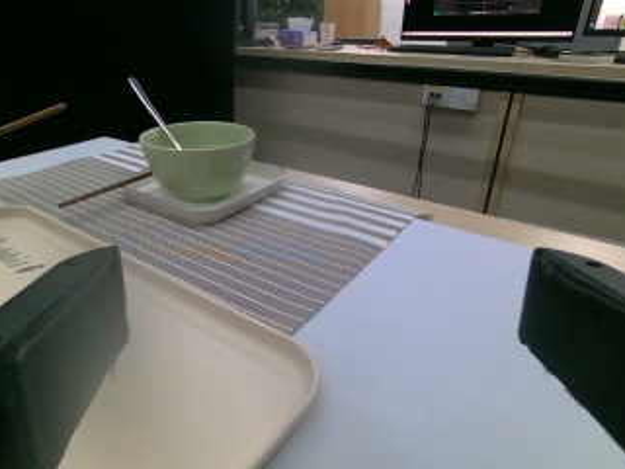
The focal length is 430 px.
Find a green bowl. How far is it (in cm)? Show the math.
Pixel: (200, 170)
Edges: (147, 161), (249, 161)
Size in the image = 249 − 147 = 102 px
Actual size ≈ 10.1 cm
Depth = focal length × actual size / size in the image = 430 × 10.1 / 102 = 42.6 cm
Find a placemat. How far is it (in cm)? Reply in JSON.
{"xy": [272, 258], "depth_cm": 35.4}
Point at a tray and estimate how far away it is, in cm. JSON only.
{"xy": [204, 399], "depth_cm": 22.0}
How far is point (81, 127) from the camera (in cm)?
104.5
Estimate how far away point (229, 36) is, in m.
1.398
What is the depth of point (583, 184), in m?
1.292
